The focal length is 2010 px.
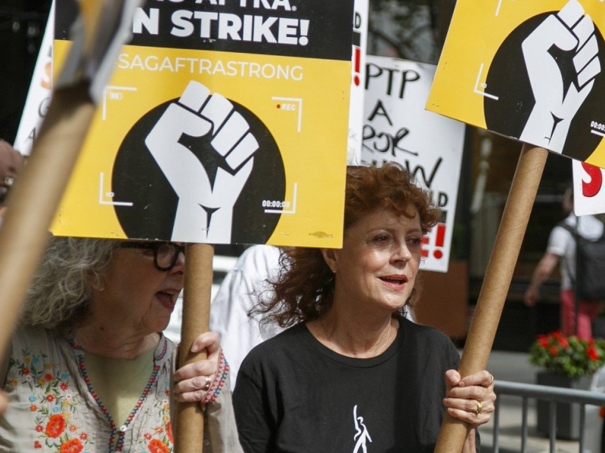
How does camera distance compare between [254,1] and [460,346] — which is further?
[460,346]

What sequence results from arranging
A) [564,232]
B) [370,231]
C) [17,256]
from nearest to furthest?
[17,256] → [370,231] → [564,232]

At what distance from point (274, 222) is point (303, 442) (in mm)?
774

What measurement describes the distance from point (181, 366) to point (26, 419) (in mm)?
644

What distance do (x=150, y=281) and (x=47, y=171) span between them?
324 centimetres

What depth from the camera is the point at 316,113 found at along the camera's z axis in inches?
174

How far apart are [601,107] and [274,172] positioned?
42.8 inches

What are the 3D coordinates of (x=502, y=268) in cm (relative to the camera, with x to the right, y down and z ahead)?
(48, 10, 476)

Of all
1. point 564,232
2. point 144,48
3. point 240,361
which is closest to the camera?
point 144,48

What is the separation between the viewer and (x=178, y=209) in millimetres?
4398

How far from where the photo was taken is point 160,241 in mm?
5219

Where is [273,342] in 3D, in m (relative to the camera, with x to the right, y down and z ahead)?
(-0.08, 0.31, 5.38)

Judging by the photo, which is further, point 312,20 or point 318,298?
point 318,298

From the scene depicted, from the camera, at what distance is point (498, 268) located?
477cm

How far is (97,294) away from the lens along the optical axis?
17.2 ft

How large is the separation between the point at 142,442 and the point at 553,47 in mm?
1432

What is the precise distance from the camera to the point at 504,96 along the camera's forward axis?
491 cm

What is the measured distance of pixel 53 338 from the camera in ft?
16.8

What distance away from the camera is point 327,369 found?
5.31 meters

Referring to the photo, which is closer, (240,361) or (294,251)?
(294,251)

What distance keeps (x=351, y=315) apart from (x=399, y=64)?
5280 millimetres

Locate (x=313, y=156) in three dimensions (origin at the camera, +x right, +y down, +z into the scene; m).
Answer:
(0.02, -0.16, 4.46)

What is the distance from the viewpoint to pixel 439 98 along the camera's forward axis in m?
4.83
